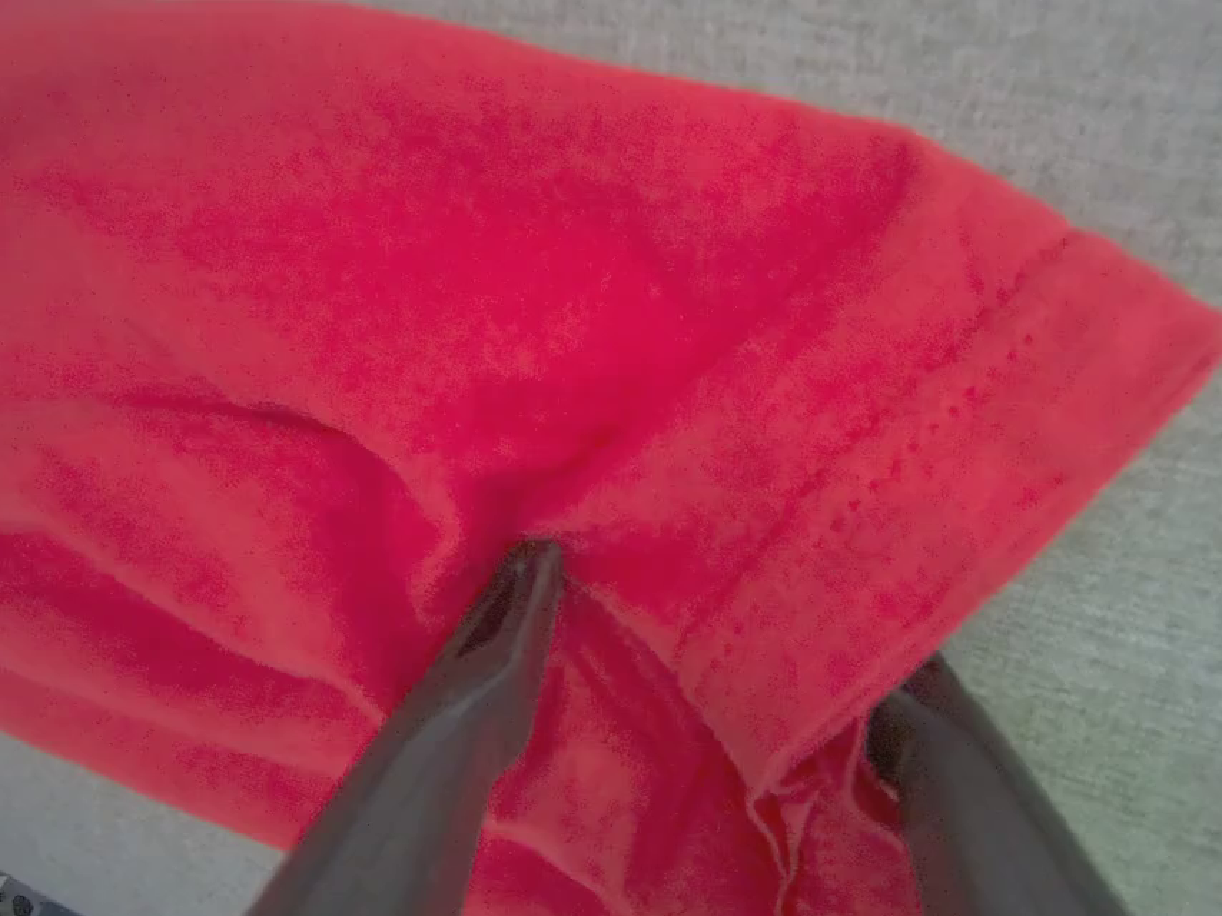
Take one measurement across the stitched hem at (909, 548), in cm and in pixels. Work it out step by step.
Actual size ≈ 7.4 cm
Endpoints: (732, 759), (1147, 266)
Size in the image = √((1147 − 732)² + (759 − 266)²) = 644 px
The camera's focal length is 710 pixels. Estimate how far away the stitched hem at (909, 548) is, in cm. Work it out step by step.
Depth = focal length × actual size ÷ size in the image = 710 × 7.4 ÷ 644 = 8.2 cm
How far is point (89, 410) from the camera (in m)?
0.12
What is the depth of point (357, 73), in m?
0.09
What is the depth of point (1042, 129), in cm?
7.8
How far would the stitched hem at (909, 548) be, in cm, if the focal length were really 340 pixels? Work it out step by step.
Depth = focal length × actual size ÷ size in the image = 340 × 7.4 ÷ 644 = 3.9 cm
